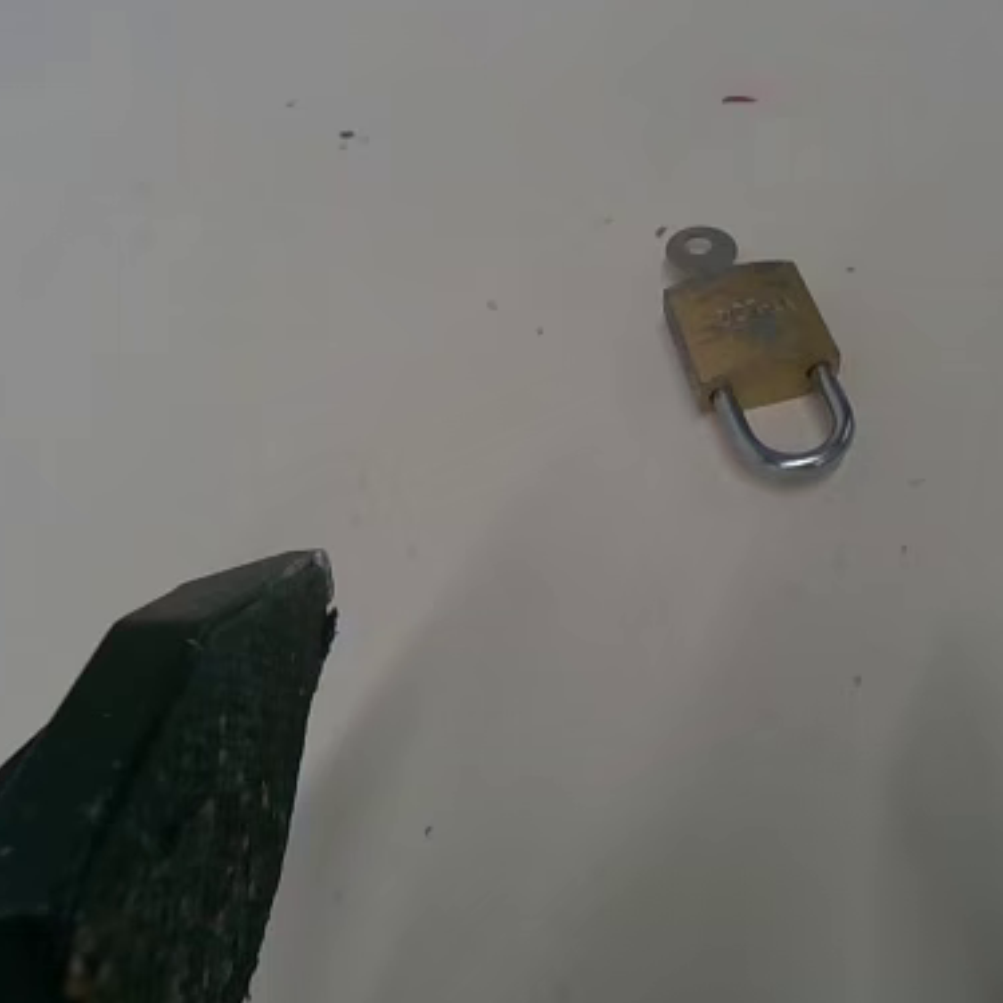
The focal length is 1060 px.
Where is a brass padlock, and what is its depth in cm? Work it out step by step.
Pixel: (755, 346)
Edge pixels: (688, 379), (822, 320)
Apparent size = √((822 − 688)² + (379 − 320)²) = 146 px
True size ≈ 2.5 cm
Distance from the camera = focal length × true size ÷ apparent size = 1060 × 2.5 ÷ 146 = 18.2 cm
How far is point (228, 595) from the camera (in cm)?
8.4
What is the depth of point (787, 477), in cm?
16.6
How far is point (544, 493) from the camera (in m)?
0.169
